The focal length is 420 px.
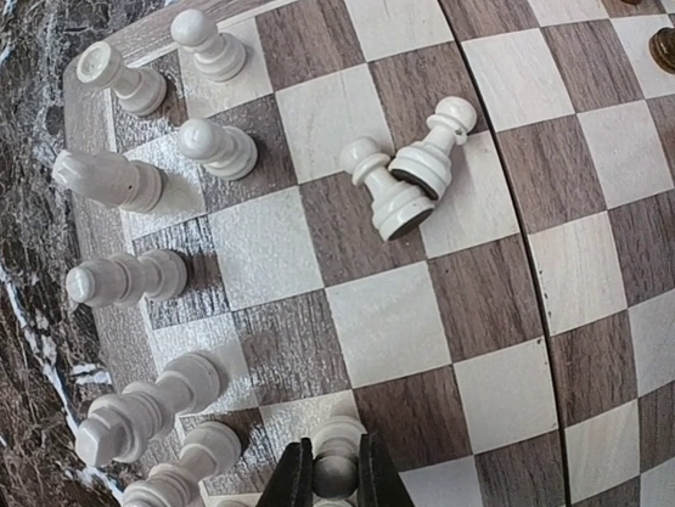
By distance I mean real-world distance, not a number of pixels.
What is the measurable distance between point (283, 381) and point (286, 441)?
0.067ft

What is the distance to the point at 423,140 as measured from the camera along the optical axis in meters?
0.104

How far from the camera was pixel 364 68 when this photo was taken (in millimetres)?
117

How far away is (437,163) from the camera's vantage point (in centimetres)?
10.0

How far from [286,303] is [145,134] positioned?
7.4 cm

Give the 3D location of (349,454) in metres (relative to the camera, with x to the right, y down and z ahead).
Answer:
(0.003, 0.044, 0.085)

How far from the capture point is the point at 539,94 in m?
0.109

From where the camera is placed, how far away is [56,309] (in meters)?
0.160

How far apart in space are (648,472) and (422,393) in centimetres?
9.1

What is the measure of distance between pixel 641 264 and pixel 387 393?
0.088 metres

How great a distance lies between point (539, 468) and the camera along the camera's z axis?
109 mm

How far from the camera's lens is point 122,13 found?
0.157 metres

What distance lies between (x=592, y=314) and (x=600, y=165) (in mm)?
44

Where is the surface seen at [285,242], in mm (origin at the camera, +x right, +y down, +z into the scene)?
(-15, -3, 120)

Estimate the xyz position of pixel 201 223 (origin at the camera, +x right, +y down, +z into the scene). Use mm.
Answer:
(-42, -9, 124)

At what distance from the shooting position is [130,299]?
10.1 cm

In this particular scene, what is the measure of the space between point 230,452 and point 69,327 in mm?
102

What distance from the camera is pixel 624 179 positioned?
0.106 metres
